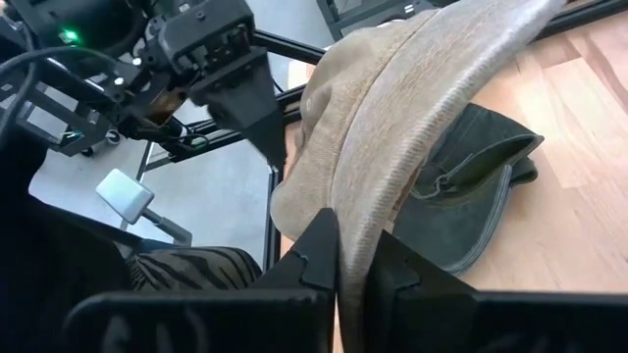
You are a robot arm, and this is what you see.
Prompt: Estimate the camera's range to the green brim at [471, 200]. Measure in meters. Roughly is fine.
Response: 0.37 meters.

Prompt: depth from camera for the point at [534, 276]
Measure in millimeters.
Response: 345 millimeters.

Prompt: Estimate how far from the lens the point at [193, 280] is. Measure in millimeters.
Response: 684 millimeters.

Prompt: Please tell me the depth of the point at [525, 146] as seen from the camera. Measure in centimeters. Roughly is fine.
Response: 33 centimeters.

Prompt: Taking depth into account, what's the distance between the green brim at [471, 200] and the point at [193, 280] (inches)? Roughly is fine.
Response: 23 inches.

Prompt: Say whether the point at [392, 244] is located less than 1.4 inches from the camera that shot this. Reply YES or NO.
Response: NO.

